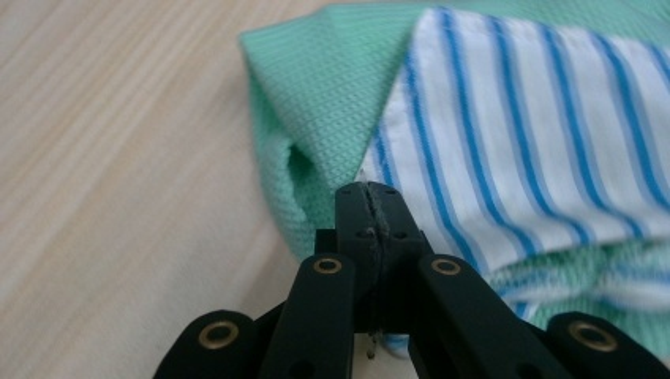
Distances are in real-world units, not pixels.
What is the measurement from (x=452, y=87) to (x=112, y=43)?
135 mm

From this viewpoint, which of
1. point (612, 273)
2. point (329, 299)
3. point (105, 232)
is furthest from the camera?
point (105, 232)

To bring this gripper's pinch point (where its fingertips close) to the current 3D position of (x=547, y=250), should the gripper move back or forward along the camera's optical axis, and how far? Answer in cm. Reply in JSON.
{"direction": "back", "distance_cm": 2.2}

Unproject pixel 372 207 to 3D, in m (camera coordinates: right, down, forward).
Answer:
(0.010, 0.005, 0.090)

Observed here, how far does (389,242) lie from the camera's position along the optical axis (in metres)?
0.076

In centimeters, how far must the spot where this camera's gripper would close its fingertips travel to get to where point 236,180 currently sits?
4.7

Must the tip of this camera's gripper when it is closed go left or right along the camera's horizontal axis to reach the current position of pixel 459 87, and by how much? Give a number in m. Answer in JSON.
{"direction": "right", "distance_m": 0.030}

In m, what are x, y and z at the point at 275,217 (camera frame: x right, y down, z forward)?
(-0.020, 0.009, 0.115)

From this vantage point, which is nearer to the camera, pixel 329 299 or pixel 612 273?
pixel 329 299

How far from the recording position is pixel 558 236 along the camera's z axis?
0.093 m

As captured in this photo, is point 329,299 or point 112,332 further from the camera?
point 112,332

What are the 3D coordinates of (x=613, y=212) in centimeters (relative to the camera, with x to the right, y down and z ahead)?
(8.0, 0.7, 9.8)

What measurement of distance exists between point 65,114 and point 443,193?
0.140 meters

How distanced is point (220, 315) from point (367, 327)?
0.035m

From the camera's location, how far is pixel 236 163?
4.93 inches

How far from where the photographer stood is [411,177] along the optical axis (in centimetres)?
10.0

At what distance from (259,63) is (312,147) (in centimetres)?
3.6

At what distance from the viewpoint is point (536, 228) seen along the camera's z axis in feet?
0.312

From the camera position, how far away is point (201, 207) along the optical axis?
0.394 ft

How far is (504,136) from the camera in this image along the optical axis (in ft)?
0.353

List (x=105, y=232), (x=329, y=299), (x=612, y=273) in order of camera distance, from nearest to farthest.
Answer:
(x=329, y=299)
(x=612, y=273)
(x=105, y=232)

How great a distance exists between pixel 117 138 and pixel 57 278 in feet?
0.170

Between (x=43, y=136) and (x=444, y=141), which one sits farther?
(x=43, y=136)

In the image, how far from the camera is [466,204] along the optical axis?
0.100 metres

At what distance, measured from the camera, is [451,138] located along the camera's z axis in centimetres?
10.6

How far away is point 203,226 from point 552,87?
4.90 inches

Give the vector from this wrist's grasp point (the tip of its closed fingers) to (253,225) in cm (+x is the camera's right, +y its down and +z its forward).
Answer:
(-3.8, 0.5, 0.5)
